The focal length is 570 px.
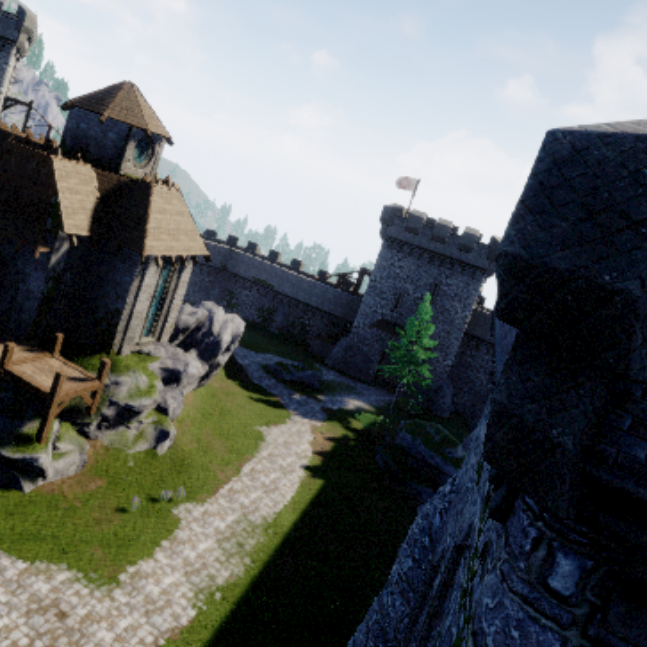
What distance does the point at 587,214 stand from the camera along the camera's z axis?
4786 mm

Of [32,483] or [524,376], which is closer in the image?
[524,376]

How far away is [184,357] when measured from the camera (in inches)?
1301

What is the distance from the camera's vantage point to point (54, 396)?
23263 millimetres

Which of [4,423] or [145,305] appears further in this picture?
[145,305]

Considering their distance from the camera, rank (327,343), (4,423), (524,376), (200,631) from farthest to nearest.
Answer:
(327,343) > (4,423) > (200,631) > (524,376)

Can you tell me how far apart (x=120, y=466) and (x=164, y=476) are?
2392 mm

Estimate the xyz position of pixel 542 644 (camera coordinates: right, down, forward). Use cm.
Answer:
(192, 283, 594)

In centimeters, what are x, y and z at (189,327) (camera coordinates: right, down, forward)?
(-846, 8, 3513)

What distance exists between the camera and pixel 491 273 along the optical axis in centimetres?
5446

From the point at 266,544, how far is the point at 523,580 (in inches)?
902

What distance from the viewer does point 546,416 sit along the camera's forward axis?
206 inches

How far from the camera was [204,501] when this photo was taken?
92.5 ft

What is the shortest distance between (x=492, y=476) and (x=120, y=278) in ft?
80.4

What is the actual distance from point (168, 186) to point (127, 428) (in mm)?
13228

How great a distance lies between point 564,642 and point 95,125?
97.4ft

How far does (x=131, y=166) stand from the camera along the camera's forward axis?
29.9 metres

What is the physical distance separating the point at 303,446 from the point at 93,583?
62.8 feet

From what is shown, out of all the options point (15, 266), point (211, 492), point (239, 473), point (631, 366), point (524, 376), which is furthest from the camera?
point (239, 473)

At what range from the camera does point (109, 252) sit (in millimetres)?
28365

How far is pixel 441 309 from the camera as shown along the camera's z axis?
56225 mm

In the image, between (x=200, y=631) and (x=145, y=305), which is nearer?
(x=200, y=631)

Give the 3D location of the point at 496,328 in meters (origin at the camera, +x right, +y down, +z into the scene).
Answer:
(3.36, 0.00, 12.04)
